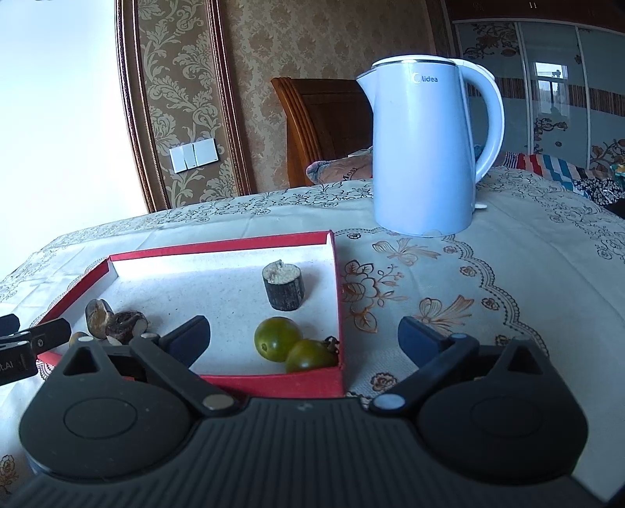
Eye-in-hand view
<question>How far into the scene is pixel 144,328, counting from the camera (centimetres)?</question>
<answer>~23.6 cm</answer>
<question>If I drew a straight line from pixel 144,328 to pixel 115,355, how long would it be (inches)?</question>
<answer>~7.6 in</answer>
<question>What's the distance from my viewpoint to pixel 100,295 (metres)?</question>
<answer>~0.320 m</answer>
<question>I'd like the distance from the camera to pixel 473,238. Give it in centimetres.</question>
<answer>~32.5 cm</answer>
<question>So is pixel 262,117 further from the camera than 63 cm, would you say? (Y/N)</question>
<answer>Y</answer>
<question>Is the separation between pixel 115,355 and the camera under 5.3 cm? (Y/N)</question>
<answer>N</answer>
